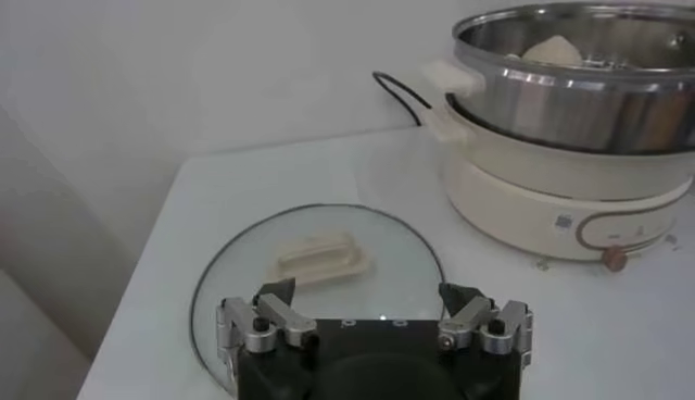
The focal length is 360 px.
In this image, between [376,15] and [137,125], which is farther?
[137,125]

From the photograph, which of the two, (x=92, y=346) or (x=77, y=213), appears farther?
(x=92, y=346)

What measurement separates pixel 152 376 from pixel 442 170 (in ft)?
1.545

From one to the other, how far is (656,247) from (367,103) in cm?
47.3

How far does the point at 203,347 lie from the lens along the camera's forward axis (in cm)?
35.7

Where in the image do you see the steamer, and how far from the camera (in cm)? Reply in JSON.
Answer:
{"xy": [565, 99], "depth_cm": 30.8}

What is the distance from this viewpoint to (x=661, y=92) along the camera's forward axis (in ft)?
0.925

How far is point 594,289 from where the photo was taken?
380 mm

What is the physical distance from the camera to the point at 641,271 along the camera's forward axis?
15.50 inches

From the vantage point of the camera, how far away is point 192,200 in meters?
0.563

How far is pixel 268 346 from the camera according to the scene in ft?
0.501

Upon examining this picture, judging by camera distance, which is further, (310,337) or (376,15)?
(376,15)

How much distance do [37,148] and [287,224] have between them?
19.95 inches

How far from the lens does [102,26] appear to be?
540 millimetres

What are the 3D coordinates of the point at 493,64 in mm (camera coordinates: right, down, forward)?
(137, -130, 338)

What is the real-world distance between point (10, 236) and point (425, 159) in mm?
837

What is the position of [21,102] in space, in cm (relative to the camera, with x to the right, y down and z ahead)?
(-54.1, -16.3, 58.4)

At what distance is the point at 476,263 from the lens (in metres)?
0.422
